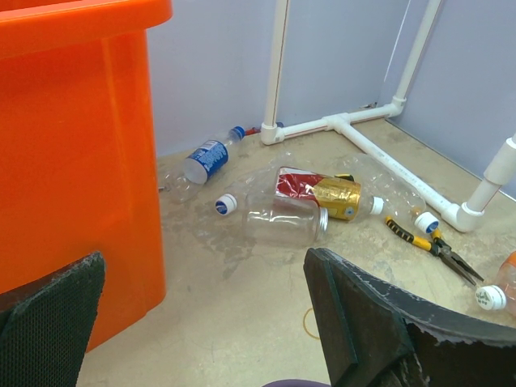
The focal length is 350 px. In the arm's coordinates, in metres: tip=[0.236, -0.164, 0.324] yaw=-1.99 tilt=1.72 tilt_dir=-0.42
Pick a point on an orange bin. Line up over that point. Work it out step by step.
Orange bin: at (2, 162)
Where the gripper would land: below the picture
Gap right in the picture ≈ -0.145 m
Gap up in the picture ≈ 0.095 m
Picture right, in the arm's axes = (cos(yaw), sin(yaw)) = (cos(-1.99), sin(-1.99)) = (-0.407, -0.913)
Picture up, in the arm's axes = (-sin(yaw), cos(yaw)) = (0.913, -0.407)
Move = gap right · picture right + gap up · picture up = -0.145 · (-0.407, -0.913) + 0.095 · (0.913, -0.407) = (0.146, 0.094) m
Target = tip + move = (0.236, -0.164) + (0.146, 0.094) = (0.382, -0.070) m
Distance to move = √(0.146² + 0.094²) = 0.174 m
Lined up to begin with (within 0.02 m)? 0.174 ≥ 0.02, so no
